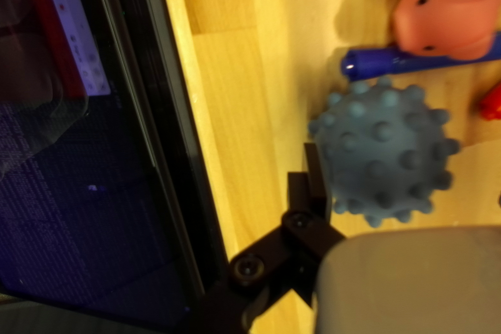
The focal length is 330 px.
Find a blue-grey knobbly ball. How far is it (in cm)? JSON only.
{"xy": [384, 152], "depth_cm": 14.7}
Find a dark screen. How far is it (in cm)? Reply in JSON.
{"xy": [72, 180], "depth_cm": 19.1}
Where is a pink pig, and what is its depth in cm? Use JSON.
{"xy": [446, 27], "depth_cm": 14.4}
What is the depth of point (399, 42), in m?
0.165
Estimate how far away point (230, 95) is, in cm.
18.6
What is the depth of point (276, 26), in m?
0.178
